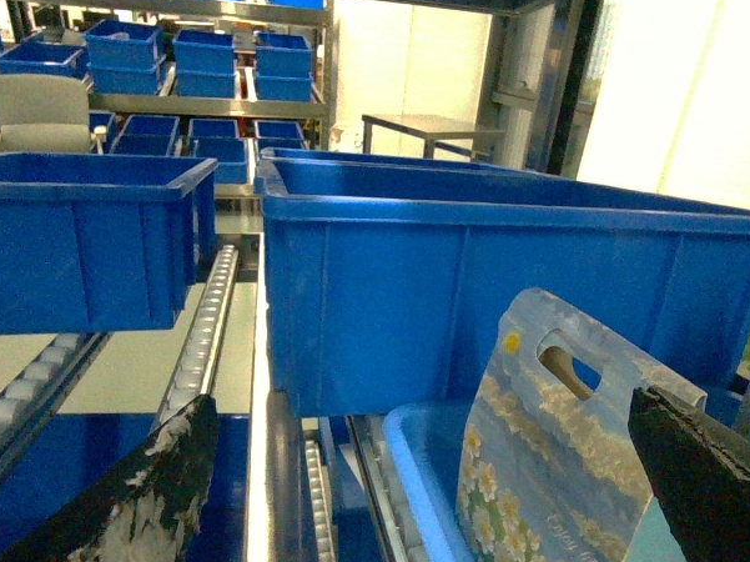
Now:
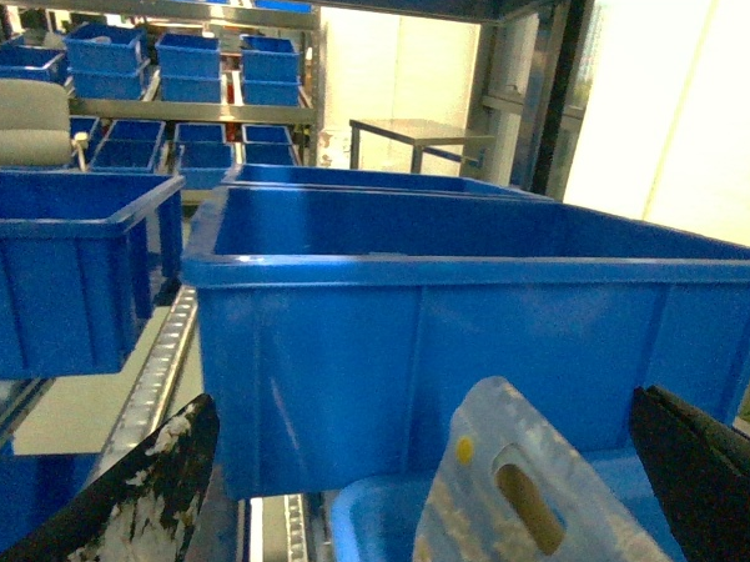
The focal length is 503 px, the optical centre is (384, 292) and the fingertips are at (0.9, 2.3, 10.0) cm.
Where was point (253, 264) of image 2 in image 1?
[325, 201]
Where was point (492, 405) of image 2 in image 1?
[534, 306]
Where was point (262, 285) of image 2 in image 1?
[332, 219]
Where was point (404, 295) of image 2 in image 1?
[450, 235]
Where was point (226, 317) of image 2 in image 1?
[298, 248]
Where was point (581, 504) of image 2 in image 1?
[613, 357]
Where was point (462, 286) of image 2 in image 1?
[499, 227]
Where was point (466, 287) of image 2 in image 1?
[502, 229]
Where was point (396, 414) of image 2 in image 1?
[439, 343]
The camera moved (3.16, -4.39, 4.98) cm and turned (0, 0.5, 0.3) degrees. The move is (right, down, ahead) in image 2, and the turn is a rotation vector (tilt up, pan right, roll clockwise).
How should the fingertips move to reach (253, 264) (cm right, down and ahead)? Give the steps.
Match in image 1: (325, 201)
Lens distortion: small
Without the rotation = (325, 201) rotated by (0, -0.5, -0.3) degrees = (320, 201)
Parallax in x = 320 - 253 = 67 px
Pixels from centre = 320 - 384 = -64 px
Depth = (focal length * move right - pixels from centre * move ahead) / parallax = (503 * 3.16 - (-64) * 4.98) / 67 = (1589.48 - (-318.72)) / 67 = 1908.2 / 67 = 28.5 cm
Right of the camera = (x - centre x) * depth / focal length = (253 - 384) * 28.5 / 503 = -7.4 cm
Down from the camera = (y - centre y) * depth / focal length = (264 - 292) * 28.5 / 503 = -1.6 cm
From the fingertips = (right, down, depth) - fingertips = (-7.4, -1.6, 28.5) - (0.9, 2.3, 10.0) = (-8.3, -3.9, 18.5) cm
Would closing now pinch that exact spot? no
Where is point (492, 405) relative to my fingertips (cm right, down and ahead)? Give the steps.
Match in image 1: (534, 306)
Lens distortion: small
Without the rotation = (534, 306) rotated by (0, -0.5, -0.3) degrees = (529, 305)
Parallax in y = 305 - 405 = -100 px
Pixels from centre = 305 - 292 = 13 px
Depth = (focal length * move down - pixels from centre * move ahead) / parallax = (503 * (-4.39) - 13 * 4.98) / (-100) = (-2208.17 - 64.74) / (-100) = -2272.91 / (-100) = 22.7 cm
Right of the camera = (x - centre x) * depth / focal length = (492 - 384) * 22.7 / 503 = 4.9 cm
Down from the camera = (y - centre y) * depth / focal length = (405 - 292) * 22.7 / 503 = 5.1 cm
From the fingertips = (right, down, depth) - fingertips = (4.9, 5.1, 22.7) - (0.9, 2.3, 10.0) = (4.0, 2.8, 12.7) cm
Would closing now pinch that exact spot? no
